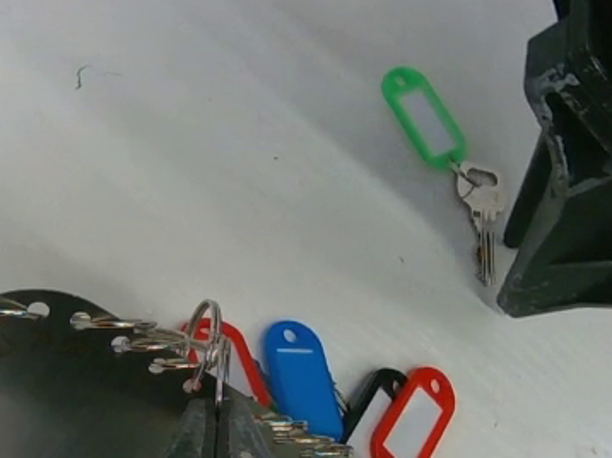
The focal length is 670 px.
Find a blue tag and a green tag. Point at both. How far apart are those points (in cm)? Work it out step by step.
Blue tag: pixel (303, 387), depth ≈ 22.4 cm
Green tag: pixel (412, 98), depth ≈ 27.5 cm
Offset across the image ≈ 12.6 cm
Depth offset = 27.5 − 22.4 = 5.1 cm
Straight-line distance = √(offset across the image² + depth offset²) = √(12.6² + 5.1²) = 13.6 cm
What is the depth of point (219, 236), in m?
0.237
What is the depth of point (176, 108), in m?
0.245
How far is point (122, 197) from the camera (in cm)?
23.1
